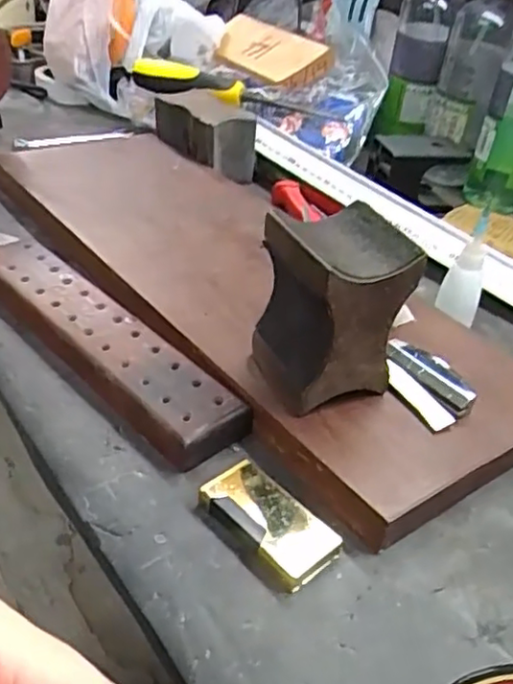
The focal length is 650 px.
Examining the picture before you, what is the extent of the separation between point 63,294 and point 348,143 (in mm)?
389

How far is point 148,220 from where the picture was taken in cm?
53.2

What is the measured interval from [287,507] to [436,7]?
0.576 m

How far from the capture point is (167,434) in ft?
1.130

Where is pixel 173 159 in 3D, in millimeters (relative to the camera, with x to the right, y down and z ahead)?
(-81, -174, 638)

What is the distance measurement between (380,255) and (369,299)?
2.4 centimetres

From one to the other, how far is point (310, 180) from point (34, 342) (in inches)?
12.59

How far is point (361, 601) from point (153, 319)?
219 millimetres

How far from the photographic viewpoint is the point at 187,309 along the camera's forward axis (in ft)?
1.426

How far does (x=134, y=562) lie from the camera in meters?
0.298

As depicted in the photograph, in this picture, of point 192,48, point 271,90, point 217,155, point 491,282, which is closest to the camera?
point 491,282

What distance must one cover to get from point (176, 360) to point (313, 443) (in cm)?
10.4

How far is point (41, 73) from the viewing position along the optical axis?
83.4 centimetres

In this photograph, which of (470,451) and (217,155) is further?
(217,155)

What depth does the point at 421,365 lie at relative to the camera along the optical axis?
380 millimetres

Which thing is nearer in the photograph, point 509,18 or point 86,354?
point 86,354

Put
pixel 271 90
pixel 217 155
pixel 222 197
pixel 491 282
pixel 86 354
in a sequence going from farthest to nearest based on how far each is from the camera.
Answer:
pixel 271 90, pixel 217 155, pixel 222 197, pixel 491 282, pixel 86 354

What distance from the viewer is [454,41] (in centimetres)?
67.8

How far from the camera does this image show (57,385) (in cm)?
39.3

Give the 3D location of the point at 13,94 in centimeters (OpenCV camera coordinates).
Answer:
(-29.4, -29.7, 80.5)

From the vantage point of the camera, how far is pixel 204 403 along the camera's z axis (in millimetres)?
359

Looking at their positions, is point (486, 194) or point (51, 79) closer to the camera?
point (486, 194)

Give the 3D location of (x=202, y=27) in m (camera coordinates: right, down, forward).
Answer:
(-0.066, -0.378, 0.819)
